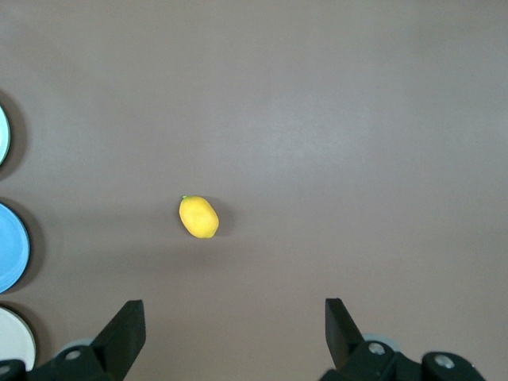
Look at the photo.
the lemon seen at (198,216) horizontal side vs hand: left
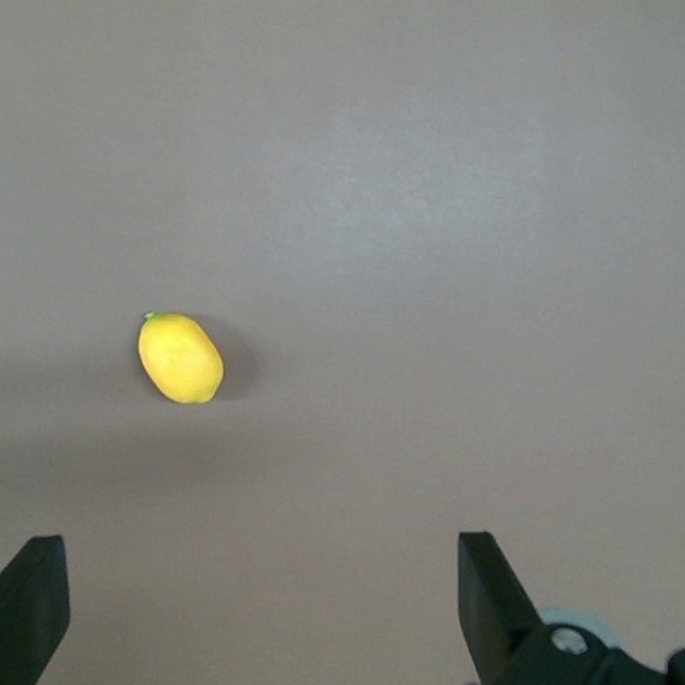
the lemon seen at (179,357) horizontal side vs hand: left
